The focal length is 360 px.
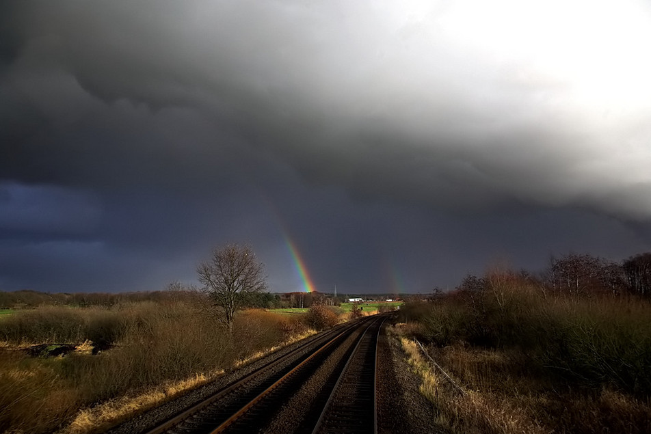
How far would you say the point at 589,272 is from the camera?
812 inches

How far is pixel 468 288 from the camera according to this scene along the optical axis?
26.4 m

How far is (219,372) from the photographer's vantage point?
15.4m

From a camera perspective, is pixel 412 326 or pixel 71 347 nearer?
pixel 71 347

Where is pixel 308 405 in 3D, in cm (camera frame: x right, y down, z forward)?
(-49, 528, 991)

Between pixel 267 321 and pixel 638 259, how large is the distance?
30.0m

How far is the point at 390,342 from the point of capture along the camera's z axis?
2887 cm

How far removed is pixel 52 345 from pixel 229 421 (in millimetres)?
32916

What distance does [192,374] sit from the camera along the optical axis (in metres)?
14.0

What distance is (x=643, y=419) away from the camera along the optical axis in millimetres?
8330

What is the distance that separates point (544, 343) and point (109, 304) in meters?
55.3

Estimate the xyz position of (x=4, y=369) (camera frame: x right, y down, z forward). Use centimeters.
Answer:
(-719, 343, 784)

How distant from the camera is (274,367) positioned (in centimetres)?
1620

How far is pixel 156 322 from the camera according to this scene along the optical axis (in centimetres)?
1612

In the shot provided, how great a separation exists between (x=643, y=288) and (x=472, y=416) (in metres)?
14.0

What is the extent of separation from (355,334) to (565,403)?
25897 mm

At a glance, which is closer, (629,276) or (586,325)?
(586,325)

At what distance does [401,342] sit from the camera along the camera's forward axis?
29525 millimetres

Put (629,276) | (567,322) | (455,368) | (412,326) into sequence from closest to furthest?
(567,322)
(455,368)
(629,276)
(412,326)

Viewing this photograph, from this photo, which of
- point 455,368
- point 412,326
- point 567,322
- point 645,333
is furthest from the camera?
point 412,326

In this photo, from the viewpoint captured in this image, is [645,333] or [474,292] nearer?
[645,333]

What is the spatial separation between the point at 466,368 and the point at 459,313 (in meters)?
10.9

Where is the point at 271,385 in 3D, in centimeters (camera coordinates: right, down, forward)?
(-180, 567, 1186)
